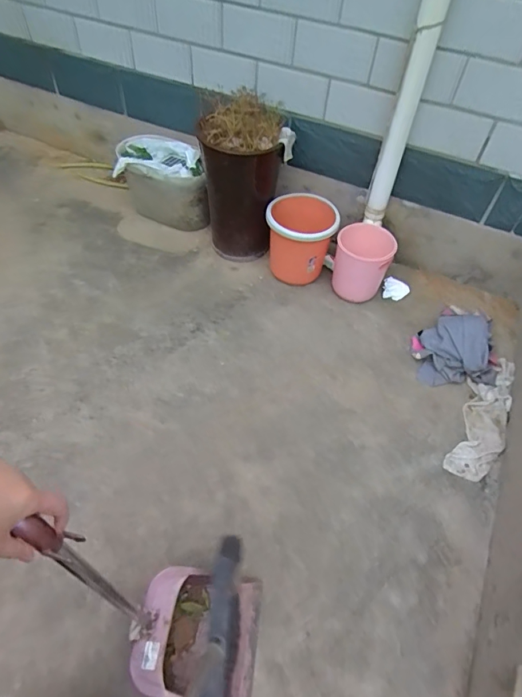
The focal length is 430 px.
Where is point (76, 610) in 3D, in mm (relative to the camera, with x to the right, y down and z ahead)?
(-444, 631, 1028)

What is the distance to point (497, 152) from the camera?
1380 millimetres

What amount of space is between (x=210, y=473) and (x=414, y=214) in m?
1.211

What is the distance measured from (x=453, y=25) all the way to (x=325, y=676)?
5.660 ft

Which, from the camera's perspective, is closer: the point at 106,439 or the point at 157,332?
the point at 106,439

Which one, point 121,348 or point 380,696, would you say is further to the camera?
point 121,348

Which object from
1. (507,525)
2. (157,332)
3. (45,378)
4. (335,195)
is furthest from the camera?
(335,195)

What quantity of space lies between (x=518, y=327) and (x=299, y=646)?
1.324m

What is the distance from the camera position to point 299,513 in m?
1.195

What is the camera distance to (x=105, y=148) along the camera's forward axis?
6.797 feet

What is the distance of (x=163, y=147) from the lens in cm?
183.2

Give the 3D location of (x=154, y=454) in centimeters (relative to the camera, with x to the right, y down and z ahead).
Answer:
(-32.6, 32.6, 130.7)

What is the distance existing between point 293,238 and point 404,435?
785 millimetres

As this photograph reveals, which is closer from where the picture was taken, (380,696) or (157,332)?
(380,696)

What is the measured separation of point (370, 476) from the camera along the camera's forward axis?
4.101ft

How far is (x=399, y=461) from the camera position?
1285mm

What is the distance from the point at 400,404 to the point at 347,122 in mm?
1004

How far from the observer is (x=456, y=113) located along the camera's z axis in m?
1.354

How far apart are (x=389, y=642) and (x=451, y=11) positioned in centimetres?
164.3

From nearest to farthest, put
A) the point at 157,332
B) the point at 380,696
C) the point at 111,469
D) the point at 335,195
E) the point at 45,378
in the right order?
the point at 380,696
the point at 111,469
the point at 45,378
the point at 157,332
the point at 335,195

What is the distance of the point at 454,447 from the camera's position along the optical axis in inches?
51.70

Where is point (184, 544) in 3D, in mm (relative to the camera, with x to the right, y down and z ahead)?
(-202, 516, 1125)

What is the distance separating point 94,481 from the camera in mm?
1244
